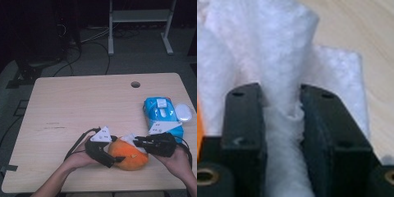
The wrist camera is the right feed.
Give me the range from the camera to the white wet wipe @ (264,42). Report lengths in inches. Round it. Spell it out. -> five inches
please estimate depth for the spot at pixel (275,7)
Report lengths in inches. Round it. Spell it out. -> five inches
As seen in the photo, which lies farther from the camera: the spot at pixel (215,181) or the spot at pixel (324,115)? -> the spot at pixel (324,115)
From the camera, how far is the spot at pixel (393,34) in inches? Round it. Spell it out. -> eleven inches
